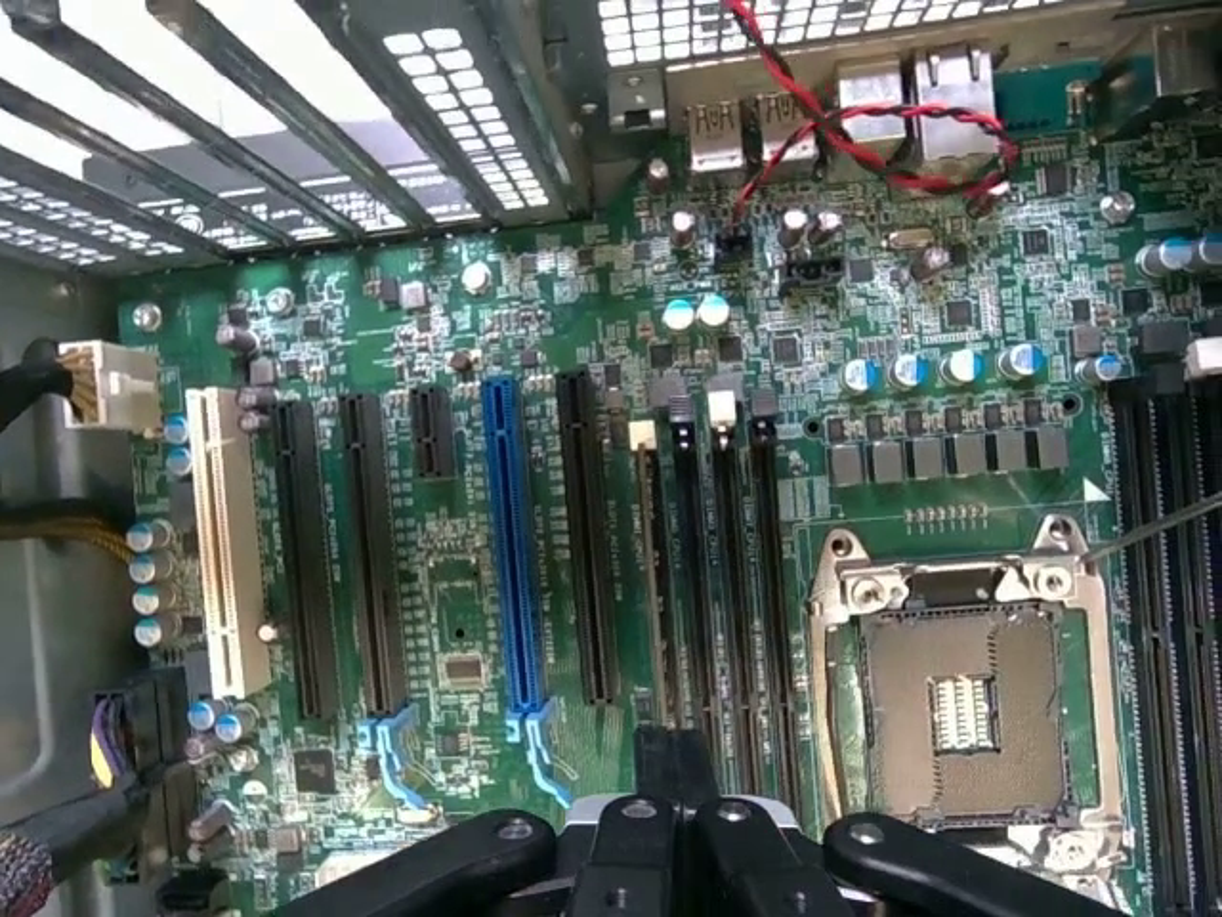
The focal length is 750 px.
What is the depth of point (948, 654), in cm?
19.9
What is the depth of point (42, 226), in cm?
17.8
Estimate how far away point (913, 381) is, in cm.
19.2
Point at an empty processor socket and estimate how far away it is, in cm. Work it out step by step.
Pixel: (959, 696)
Endpoints: (958, 608), (972, 824)
Apparent span = √((972 - 958)² + (824 - 608)²) = 216 px
Physical span ≈ 5.8 cm
Distance = focal length · physical span / apparent span = 750 · 5.8 / 216 = 20.1 cm
